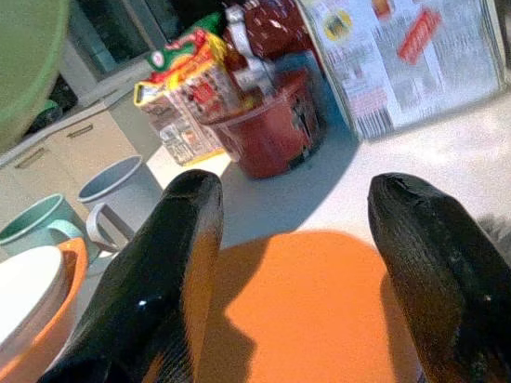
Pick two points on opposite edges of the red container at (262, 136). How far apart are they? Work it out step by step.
True size ≈ 10.3 cm
Endpoints: (232, 157), (312, 104)
Size in pixels = √((312 − 232)² + (157 − 104)²) = 96 px
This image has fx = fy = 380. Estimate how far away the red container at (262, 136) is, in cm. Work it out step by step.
Depth = focal length × true size / size in pixels = 380 × 10.3 / 96 = 40.8 cm
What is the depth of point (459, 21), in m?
0.301
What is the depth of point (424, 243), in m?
0.068
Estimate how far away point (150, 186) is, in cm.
40.7
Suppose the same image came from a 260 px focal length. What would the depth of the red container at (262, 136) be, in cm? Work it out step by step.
Depth = focal length × true size / size in pixels = 260 × 10.3 / 96 = 27.9 cm
